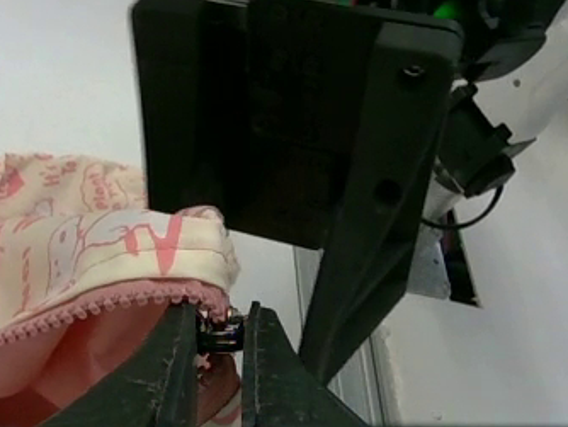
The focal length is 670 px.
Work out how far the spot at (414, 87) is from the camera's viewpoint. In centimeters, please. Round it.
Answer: Approximately 18 centimeters
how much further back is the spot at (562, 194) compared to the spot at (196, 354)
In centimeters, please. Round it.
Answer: Approximately 76 centimeters
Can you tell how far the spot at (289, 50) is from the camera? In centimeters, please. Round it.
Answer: Approximately 20 centimeters
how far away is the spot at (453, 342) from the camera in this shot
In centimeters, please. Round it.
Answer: Approximately 63 centimeters
